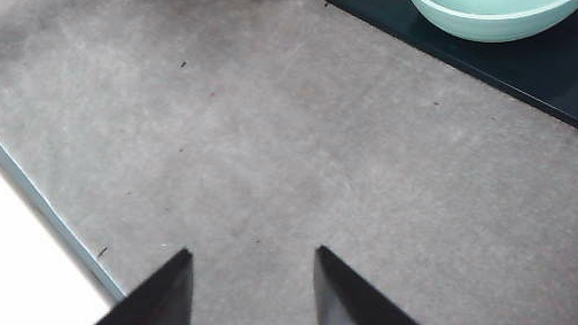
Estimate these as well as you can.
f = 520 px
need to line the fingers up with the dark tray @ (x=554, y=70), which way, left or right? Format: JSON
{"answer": "right"}
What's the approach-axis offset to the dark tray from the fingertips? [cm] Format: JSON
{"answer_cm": 20}
